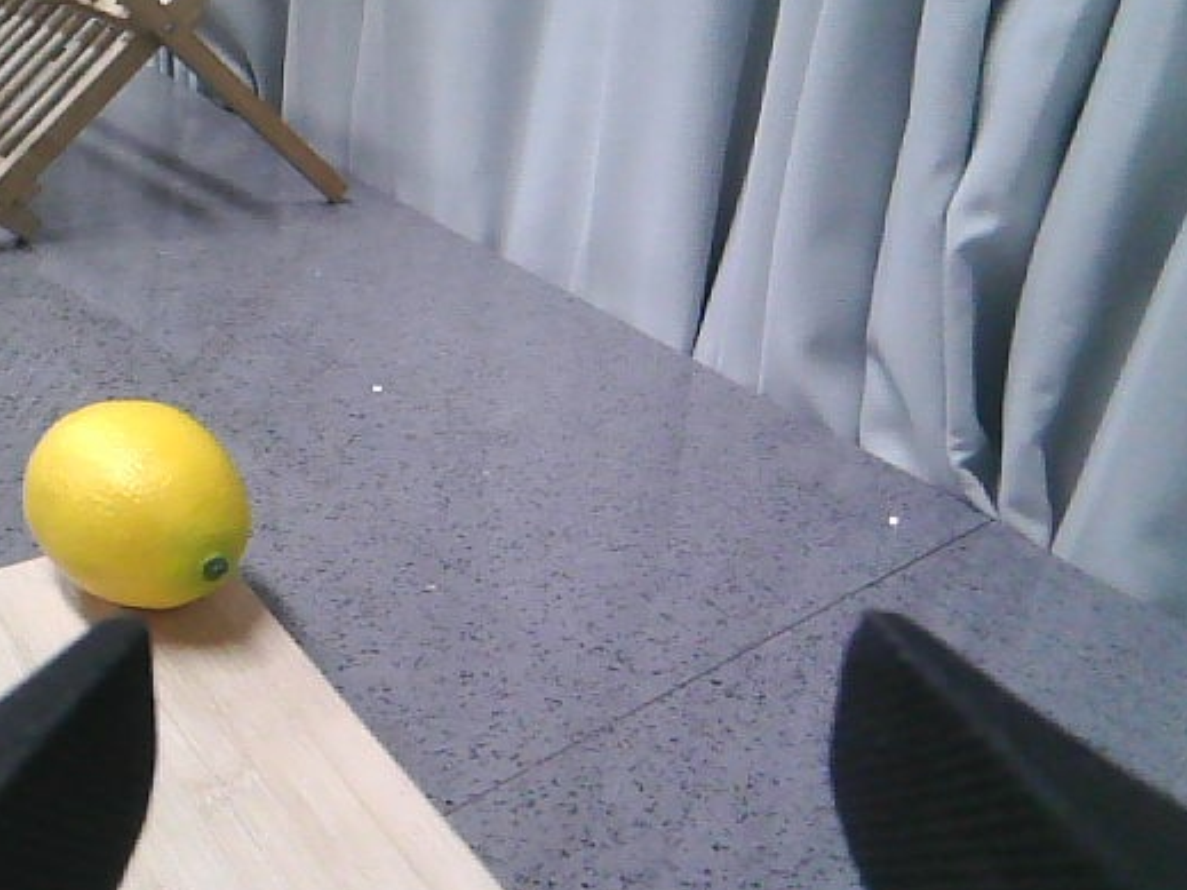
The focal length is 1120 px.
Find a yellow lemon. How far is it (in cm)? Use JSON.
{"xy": [133, 490], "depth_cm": 35.4}
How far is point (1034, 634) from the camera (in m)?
0.47
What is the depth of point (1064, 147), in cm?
47.9
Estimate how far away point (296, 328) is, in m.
0.65
